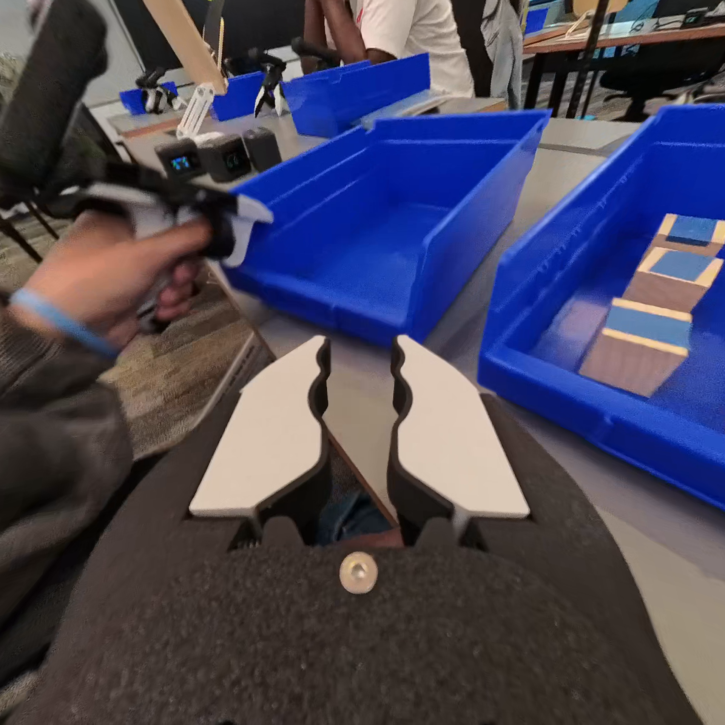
sensor-to-spot at (261,34) distance: 2.840 m
d_depth(the spot at (213,11), the spot at (598,215)): 1.288 m
Euclidean distance the spot at (213,11) to the spot at (178,224): 2.156 m
the spot at (178,224) z distance from camera: 0.236 m
the spot at (45,223) distance from lens: 1.987 m
the spot at (435,337) minus the spot at (658,588) depth: 0.124 m
direct distance the spot at (598,215)–the spot at (261,34): 4.100 m
